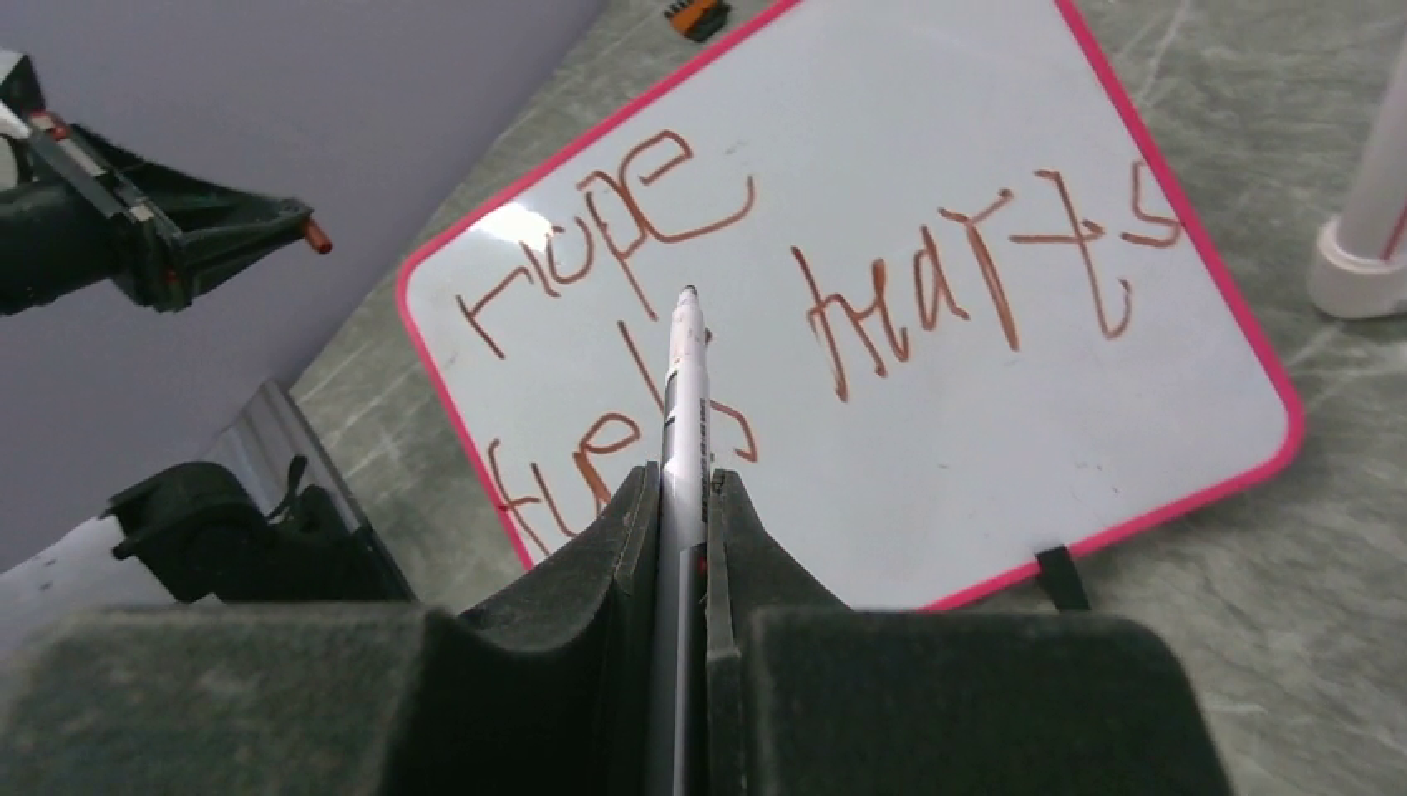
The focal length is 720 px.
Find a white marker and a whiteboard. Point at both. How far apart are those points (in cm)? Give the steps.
White marker: pixel (676, 675), depth: about 9.6 cm
Whiteboard: pixel (999, 380), depth: about 31.3 cm
Gap in the image plane: about 13.6 cm
Depth gap = 31.3 - 9.6 = 21.7 cm
Total distance = sqrt(gap in the image plane^2 + depth gap^2) = sqrt(13.6^2 + 21.7^2) = 25.6 cm
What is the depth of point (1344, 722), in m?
0.269
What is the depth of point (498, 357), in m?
0.376
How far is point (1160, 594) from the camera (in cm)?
31.4
